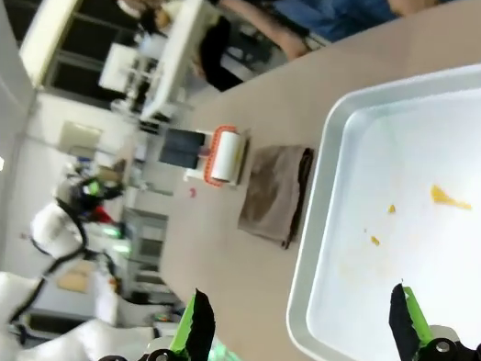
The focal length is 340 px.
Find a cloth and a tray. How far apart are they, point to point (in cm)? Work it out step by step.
Cloth: at (274, 201), depth: about 57.7 cm
Tray: at (455, 129), depth: about 33.5 cm
Difference in the image plane: about 22.5 cm
Depth difference = 57.7 - 33.5 = 24.2 cm
Total distance = sqrt(difference in the image plane^2 + depth difference^2) = sqrt(22.5^2 + 24.2^2) = 33.0 cm
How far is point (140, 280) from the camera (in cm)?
222.4
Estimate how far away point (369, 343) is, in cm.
37.1
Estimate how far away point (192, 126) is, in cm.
109.2
